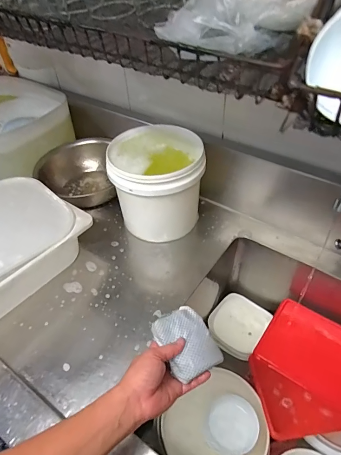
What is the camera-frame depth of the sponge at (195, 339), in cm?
52.1
